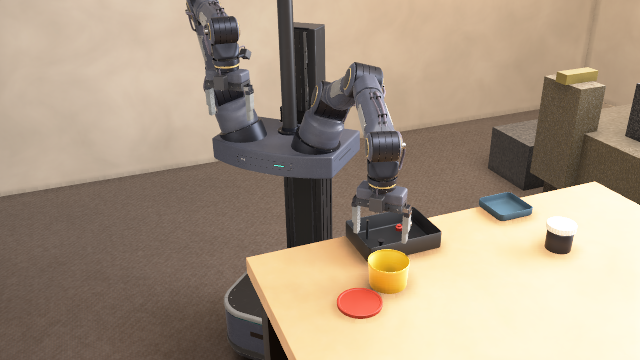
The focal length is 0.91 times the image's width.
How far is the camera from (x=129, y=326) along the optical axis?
2554 mm

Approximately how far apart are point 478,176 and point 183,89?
202.7 centimetres

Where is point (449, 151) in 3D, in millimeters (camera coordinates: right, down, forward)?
(938, -206, 4239)

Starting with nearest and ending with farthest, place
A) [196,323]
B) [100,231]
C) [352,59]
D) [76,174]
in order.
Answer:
[196,323] → [100,231] → [76,174] → [352,59]

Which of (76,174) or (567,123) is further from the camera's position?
(76,174)

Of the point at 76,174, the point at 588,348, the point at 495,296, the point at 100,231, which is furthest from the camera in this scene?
the point at 76,174

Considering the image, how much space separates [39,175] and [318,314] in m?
3.009

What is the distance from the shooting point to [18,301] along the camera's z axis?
2729mm

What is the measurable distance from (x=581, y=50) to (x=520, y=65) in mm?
618

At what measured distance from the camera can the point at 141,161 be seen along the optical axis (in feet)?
12.973

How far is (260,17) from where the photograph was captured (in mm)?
3854

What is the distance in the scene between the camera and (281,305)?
1388 millimetres

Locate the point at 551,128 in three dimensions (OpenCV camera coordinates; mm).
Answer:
(1161, -258, 2936)

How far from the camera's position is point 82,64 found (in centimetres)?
357.6

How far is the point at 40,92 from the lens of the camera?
3554mm

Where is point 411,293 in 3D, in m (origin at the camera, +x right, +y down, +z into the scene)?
(0.222, 0.276, 1.421)

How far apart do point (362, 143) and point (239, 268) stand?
178.6 centimetres

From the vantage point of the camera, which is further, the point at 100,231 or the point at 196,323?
the point at 100,231

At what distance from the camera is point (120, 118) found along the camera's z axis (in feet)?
12.431

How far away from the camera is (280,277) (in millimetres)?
1491

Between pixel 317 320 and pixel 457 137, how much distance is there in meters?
3.381

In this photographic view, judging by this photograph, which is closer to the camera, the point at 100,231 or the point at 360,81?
the point at 360,81

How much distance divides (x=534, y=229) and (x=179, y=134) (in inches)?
110.83
